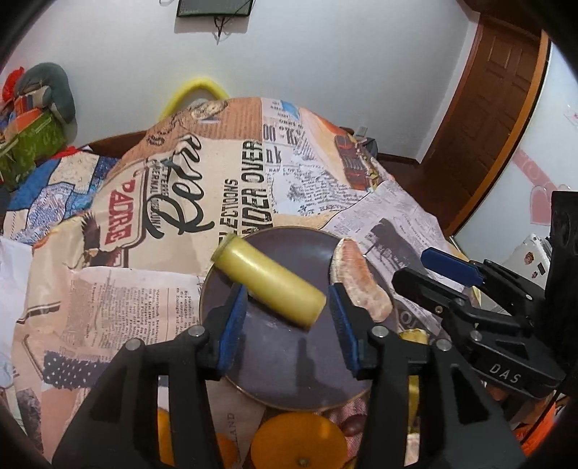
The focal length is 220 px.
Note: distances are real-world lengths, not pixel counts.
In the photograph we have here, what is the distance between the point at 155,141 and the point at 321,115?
130.3cm

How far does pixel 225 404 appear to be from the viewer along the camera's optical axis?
131 millimetres

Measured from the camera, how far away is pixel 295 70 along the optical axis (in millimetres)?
1117

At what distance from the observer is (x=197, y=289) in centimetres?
19.3

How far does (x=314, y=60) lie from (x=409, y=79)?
85.5 cm

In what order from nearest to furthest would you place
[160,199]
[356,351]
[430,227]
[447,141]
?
[356,351]
[160,199]
[430,227]
[447,141]

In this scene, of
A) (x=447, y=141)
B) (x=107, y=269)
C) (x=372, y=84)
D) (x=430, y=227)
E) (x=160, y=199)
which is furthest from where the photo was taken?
(x=447, y=141)

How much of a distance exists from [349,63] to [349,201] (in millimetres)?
1376

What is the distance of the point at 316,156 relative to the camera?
1.545ft

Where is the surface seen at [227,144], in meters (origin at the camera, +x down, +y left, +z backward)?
(-0.181, 0.126, -0.415)

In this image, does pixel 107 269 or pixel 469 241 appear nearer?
pixel 107 269

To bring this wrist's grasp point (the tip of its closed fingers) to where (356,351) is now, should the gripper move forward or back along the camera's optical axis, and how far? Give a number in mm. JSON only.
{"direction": "back", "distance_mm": 62}

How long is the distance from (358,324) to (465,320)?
0.06 meters

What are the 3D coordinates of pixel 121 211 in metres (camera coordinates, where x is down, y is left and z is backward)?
(-0.028, 0.223, -0.232)

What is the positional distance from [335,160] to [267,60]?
3.457ft

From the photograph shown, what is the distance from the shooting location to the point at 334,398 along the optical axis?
0.473ft

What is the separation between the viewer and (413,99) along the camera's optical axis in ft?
4.80

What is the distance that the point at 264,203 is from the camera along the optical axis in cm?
33.2

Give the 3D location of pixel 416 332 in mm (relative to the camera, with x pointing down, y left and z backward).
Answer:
(97, -124, -176)

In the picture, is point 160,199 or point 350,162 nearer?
point 160,199

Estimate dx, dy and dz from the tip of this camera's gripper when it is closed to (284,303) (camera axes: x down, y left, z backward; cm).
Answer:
(2.5, 0.4, -5.1)

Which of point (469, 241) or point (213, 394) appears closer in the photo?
point (213, 394)

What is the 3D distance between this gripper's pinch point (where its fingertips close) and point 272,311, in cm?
7.7

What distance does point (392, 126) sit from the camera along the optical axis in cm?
166.2

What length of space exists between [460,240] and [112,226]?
62.76 inches

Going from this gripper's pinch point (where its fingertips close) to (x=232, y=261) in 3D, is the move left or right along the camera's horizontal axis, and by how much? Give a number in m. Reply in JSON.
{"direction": "left", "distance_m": 0.049}

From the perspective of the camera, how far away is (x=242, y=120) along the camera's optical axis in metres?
0.46
